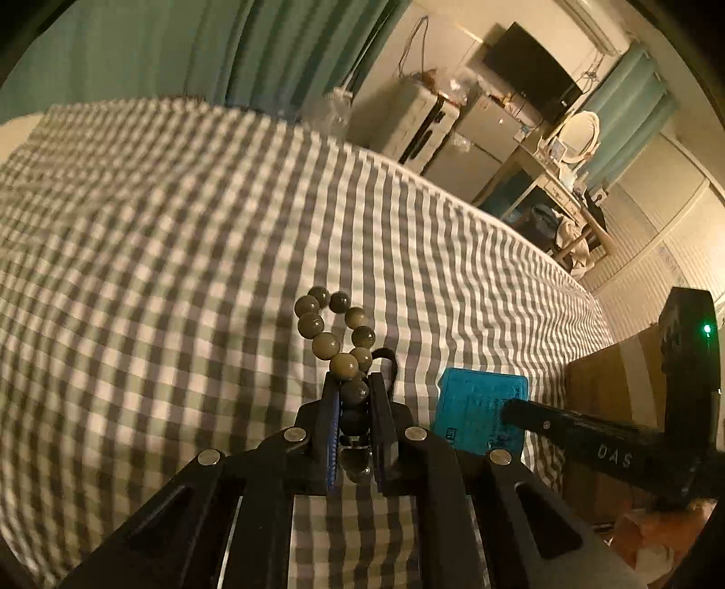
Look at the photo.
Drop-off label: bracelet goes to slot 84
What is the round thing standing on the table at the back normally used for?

Looking at your reflection

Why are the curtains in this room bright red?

They aren't red; the curtains are a green-blue colour.

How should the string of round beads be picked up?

Grip it gently and lift slowly so the string isn't strained or snapped.

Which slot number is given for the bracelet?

Slot 84

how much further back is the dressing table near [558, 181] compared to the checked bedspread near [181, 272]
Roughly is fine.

That's about 1107 millimeters.

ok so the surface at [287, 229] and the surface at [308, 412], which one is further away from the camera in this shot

The surface at [287, 229] is further away.

